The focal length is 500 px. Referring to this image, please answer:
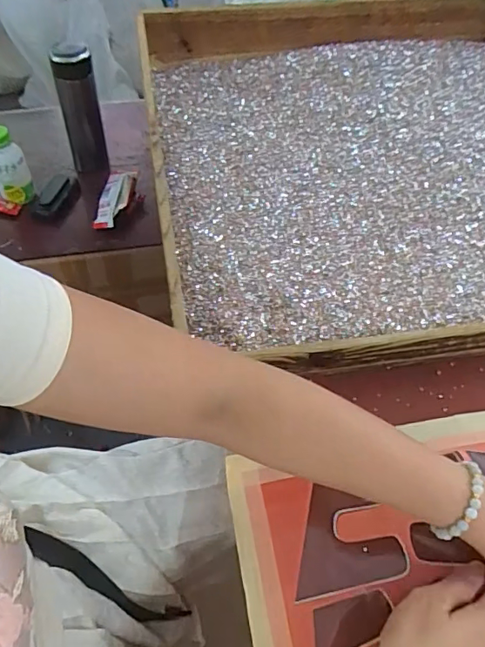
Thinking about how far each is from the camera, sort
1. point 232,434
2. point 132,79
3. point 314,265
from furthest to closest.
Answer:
point 132,79, point 314,265, point 232,434

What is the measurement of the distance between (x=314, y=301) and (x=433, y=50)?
1.874ft

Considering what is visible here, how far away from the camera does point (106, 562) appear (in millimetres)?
484

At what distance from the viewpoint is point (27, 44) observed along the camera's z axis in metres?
1.643

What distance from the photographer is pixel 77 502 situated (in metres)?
0.498

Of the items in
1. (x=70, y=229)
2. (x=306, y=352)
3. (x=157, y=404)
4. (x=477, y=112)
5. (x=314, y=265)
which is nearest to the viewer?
(x=157, y=404)

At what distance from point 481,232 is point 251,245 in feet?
0.906

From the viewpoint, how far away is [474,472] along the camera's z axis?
1.270 ft

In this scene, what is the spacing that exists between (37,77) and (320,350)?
1697 millimetres

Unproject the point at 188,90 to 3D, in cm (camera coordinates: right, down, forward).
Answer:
(-8.2, -35.0, 76.0)

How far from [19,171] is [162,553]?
2.083ft

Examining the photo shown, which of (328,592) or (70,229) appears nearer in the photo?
(328,592)

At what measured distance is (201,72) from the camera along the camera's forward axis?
788 millimetres

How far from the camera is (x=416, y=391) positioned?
1.693 ft

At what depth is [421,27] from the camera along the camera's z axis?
33.43 inches

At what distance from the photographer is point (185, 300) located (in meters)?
0.533

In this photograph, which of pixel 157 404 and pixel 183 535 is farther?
pixel 183 535

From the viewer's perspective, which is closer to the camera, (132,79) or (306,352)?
(306,352)

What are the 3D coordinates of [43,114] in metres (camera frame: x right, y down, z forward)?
(-0.420, -0.439, 1.041)

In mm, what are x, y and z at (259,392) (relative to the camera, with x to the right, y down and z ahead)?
(11, 48, 349)

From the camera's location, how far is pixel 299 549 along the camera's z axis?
1.359 feet

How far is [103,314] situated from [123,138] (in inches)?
32.18

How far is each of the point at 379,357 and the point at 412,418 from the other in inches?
2.58
